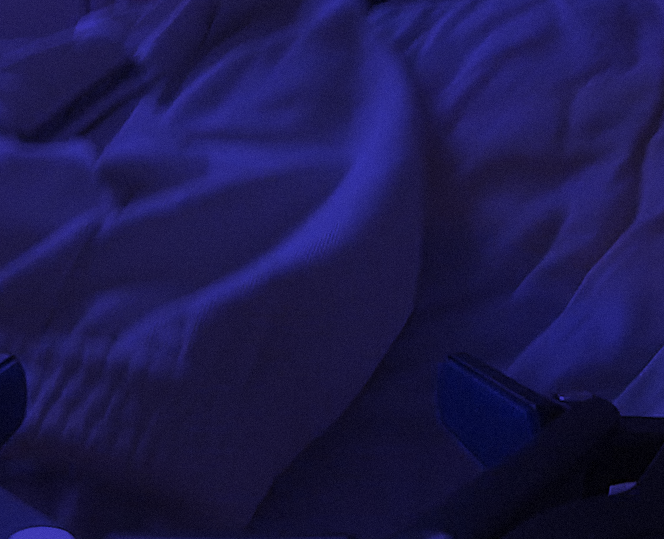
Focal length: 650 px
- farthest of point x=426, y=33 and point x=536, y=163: Point x=426, y=33
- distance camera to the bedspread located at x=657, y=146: 39.1 cm
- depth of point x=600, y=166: 38.7 cm
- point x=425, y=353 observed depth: 28.0 cm
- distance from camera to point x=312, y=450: 25.2 cm
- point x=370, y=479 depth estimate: 23.9 cm
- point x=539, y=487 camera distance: 7.3 cm
